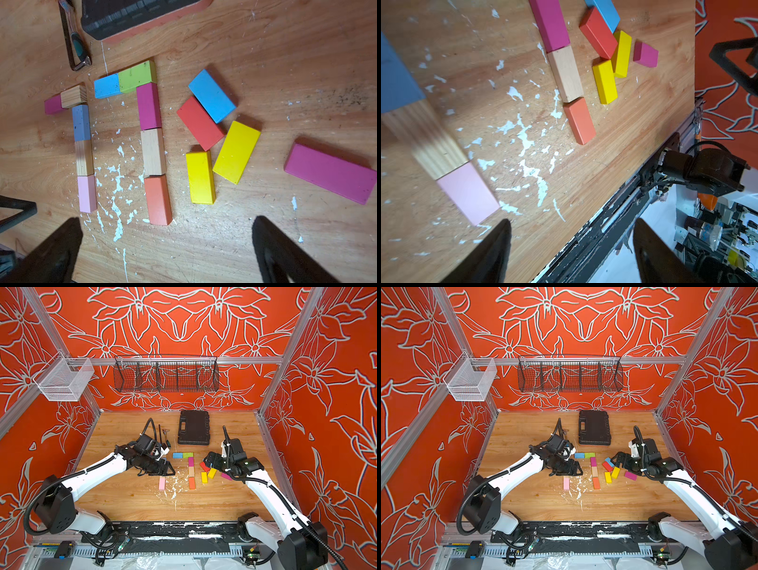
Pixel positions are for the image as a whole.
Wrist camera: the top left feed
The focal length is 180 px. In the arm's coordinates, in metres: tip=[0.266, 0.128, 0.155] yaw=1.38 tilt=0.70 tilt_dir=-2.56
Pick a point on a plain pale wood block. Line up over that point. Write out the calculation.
Plain pale wood block: at (153, 151)
Spot straight below the gripper: (226, 173)
Gap right in the image ~ -0.101 m
Gap up in the image ~ 0.015 m
Image right, in the arm's axes = (cos(yaw), sin(yaw)) = (cos(1.38), sin(1.38)) = (0.190, 0.982)
Image up, in the arm's axes = (-sin(yaw), cos(yaw)) = (-0.982, 0.190)
Move = gap right * image right + gap up * image up = -0.101 * (0.190, 0.982) + 0.015 * (-0.982, 0.190) = (-0.034, -0.096) m
Goal = tip + move = (0.266, 0.128) + (-0.034, -0.096) = (0.232, 0.032) m
Distance to move = sqrt((-0.034)**2 + (-0.096)**2) = 0.102 m
Lined up to begin with (within 0.02 m)? 0.102 >= 0.02, so no
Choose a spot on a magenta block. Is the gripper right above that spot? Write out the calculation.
Magenta block: at (148, 106)
Spot straight below the gripper: (226, 173)
Gap right in the image ~ -0.108 m
Gap up in the image ~ 0.075 m
Image right, in the arm's axes = (cos(yaw), sin(yaw)) = (cos(1.38), sin(1.38)) = (0.190, 0.982)
Image up, in the arm's axes = (-sin(yaw), cos(yaw)) = (-0.982, 0.190)
Move = gap right * image right + gap up * image up = -0.108 * (0.190, 0.982) + 0.075 * (-0.982, 0.190) = (-0.094, -0.092) m
Goal = tip + move = (0.266, 0.128) + (-0.094, -0.092) = (0.172, 0.036) m
Distance to move = sqrt((-0.094)**2 + (-0.092)**2) = 0.132 m
Lined up (within 0.02 m)? 0.132 >= 0.02, so no
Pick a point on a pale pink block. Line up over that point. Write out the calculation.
Pale pink block: at (87, 194)
Spot straight below the gripper: (226, 173)
Gap right in the image ~ -0.241 m
Gap up in the image ~ -0.065 m
Image right, in the arm's axes = (cos(yaw), sin(yaw)) = (cos(1.38), sin(1.38)) = (0.190, 0.982)
Image up, in the arm's axes = (-sin(yaw), cos(yaw)) = (-0.982, 0.190)
Move = gap right * image right + gap up * image up = -0.241 * (0.190, 0.982) + (-0.065) * (-0.982, 0.190) = (0.018, -0.249) m
Goal = tip + move = (0.266, 0.128) + (0.018, -0.249) = (0.284, -0.121) m
Distance to move = sqrt(0.018**2 + (-0.249)**2) = 0.250 m
Lined up to begin with (within 0.02 m)? 0.250 >= 0.02, so no
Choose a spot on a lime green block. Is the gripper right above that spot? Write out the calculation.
Lime green block: at (138, 75)
Spot straight below the gripper: (226, 173)
Gap right in the image ~ -0.126 m
Gap up in the image ~ 0.117 m
Image right, in the arm's axes = (cos(yaw), sin(yaw)) = (cos(1.38), sin(1.38)) = (0.190, 0.982)
Image up, in the arm's axes = (-sin(yaw), cos(yaw)) = (-0.982, 0.190)
Move = gap right * image right + gap up * image up = -0.126 * (0.190, 0.982) + 0.117 * (-0.982, 0.190) = (-0.139, -0.102) m
Goal = tip + move = (0.266, 0.128) + (-0.139, -0.102) = (0.127, 0.026) m
Distance to move = sqrt((-0.139)**2 + (-0.102)**2) = 0.172 m
Lined up (within 0.02 m)? 0.172 >= 0.02, so no
